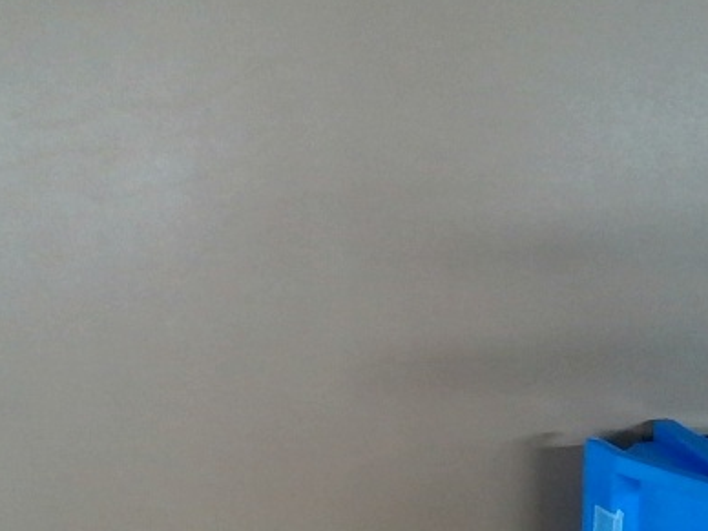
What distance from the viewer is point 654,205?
578 millimetres

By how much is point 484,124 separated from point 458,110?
23 millimetres

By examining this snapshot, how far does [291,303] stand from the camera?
57.0cm

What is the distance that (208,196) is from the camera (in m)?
0.562

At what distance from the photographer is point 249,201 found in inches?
22.19

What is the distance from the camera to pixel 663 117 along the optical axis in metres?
0.574

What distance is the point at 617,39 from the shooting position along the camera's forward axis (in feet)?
1.862

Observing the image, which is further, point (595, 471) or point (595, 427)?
point (595, 427)

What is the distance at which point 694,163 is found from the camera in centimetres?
57.7

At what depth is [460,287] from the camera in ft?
1.889

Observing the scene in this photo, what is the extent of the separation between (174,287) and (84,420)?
13.7cm

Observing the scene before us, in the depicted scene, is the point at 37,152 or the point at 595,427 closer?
the point at 37,152

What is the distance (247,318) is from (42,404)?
18.8cm

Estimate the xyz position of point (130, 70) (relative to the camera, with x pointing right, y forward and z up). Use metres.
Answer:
(-0.174, 0.552, 0.150)

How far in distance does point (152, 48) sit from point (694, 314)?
18.83 inches

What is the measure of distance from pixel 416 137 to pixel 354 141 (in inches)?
1.90

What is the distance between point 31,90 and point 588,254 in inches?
18.00

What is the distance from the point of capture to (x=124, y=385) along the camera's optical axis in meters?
0.569

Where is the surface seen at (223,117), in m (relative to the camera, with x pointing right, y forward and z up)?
(-0.102, 0.558, 0.114)

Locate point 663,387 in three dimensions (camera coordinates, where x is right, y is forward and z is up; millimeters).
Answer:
(253, 589, -101)
